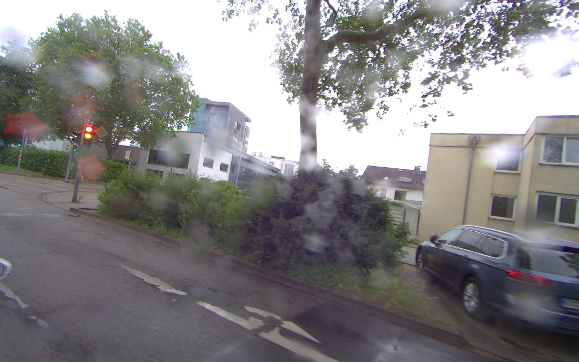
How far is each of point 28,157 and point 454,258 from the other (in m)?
40.0

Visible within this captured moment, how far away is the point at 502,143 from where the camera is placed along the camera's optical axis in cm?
1853

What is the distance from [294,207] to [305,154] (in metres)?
1.56

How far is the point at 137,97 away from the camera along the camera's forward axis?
34.6 metres

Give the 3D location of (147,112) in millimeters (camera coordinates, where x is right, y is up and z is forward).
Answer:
(-16679, 8559, 34689)

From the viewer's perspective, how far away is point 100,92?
31264 mm

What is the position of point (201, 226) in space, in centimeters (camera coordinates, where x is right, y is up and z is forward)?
(-233, -94, 777)

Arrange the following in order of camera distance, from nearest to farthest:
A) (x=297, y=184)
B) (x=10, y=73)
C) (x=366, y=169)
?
1. (x=297, y=184)
2. (x=10, y=73)
3. (x=366, y=169)

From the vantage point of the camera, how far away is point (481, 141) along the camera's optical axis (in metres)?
19.1

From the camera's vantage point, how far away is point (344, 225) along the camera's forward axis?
6535 millimetres

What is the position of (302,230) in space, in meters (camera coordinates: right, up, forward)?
(0.25, -0.87, 6.57)

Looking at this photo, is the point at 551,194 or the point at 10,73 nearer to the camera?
the point at 551,194

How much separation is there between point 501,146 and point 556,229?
623 cm

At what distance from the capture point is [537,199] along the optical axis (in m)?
14.7

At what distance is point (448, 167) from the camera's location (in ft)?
65.4

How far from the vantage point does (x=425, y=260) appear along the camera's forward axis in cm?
744

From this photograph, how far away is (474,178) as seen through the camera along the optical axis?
1914 centimetres

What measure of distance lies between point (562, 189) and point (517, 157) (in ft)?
22.7

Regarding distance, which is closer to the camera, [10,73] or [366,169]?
[10,73]

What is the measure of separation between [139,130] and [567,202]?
41087 mm

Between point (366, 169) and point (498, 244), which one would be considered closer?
point (498, 244)

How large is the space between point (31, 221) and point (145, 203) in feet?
8.65

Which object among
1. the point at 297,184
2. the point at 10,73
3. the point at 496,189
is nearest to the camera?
the point at 297,184
